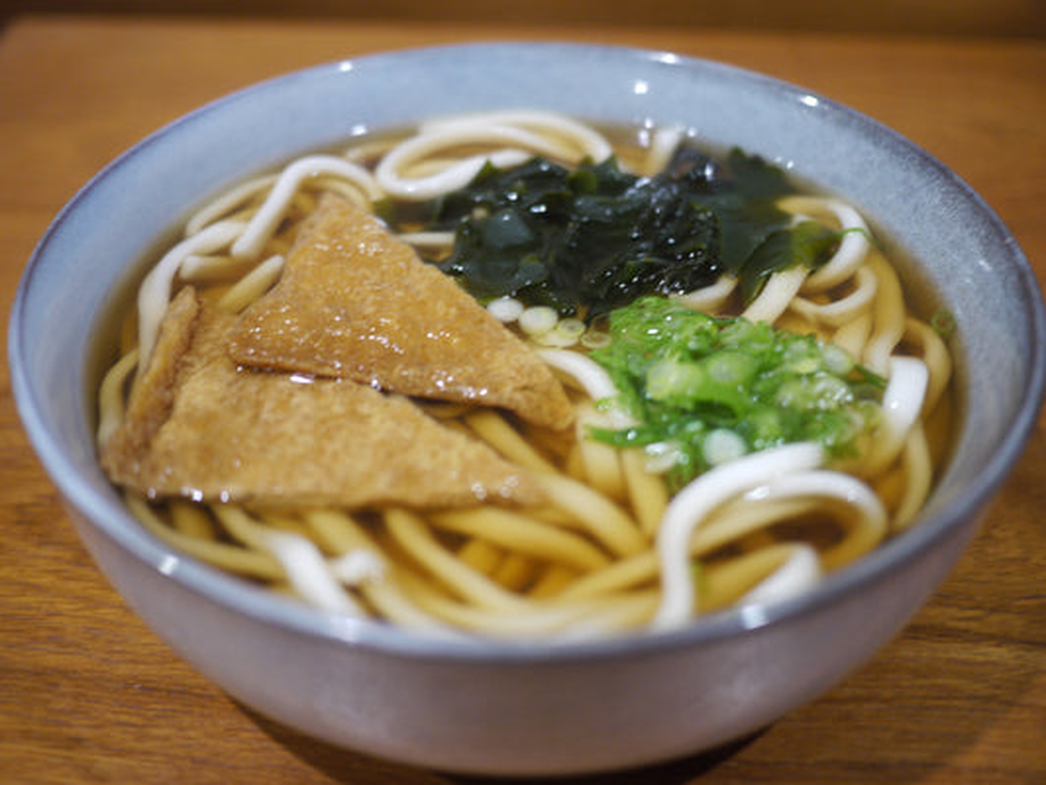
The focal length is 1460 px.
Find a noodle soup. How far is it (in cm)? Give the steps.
Position in the image: (528, 383)
Edges: (104, 383), (946, 383)
Apparent size = 946 - 104 = 842 px
Actual size ≈ 16.1 cm
Depth = focal length × actual size / apparent size = 1460 × 16.1 / 842 = 27.9 cm
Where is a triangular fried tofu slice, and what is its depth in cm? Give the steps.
Position in the image: (287, 434)
Edges: (130, 403), (538, 493)
Apparent size = √((538 - 130)² + (493 - 403)²) = 418 px
Actual size ≈ 7.5 cm
Depth = focal length × actual size / apparent size = 1460 × 7.5 / 418 = 26.2 cm
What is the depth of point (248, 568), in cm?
24.9
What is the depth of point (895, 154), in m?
0.310
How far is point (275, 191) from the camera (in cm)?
34.1
